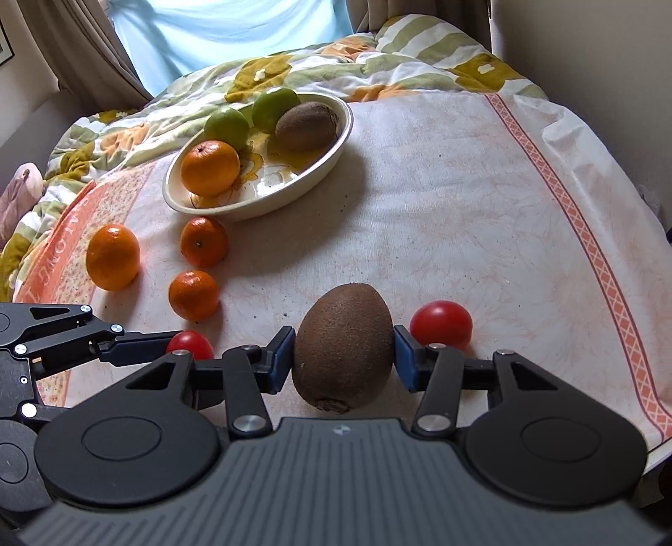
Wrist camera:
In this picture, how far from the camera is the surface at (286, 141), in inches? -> 11.0 inches
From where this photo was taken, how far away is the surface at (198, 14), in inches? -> 41.9 inches
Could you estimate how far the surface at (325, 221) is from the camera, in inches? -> 9.5 inches
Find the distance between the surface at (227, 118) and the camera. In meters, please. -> 0.293 meters
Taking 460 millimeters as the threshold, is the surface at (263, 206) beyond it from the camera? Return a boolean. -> False
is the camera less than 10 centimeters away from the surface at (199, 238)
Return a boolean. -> False
